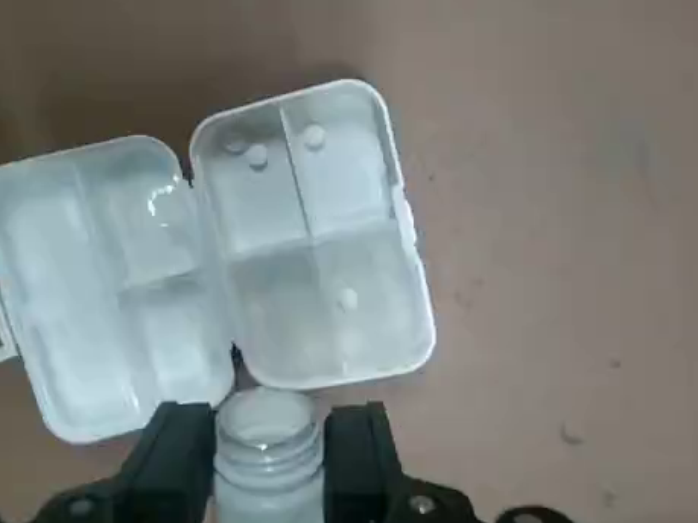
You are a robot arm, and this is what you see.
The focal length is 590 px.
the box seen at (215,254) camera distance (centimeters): 22.2
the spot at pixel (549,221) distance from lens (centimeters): 24.0
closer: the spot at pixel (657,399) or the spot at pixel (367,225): spot at pixel (367,225)
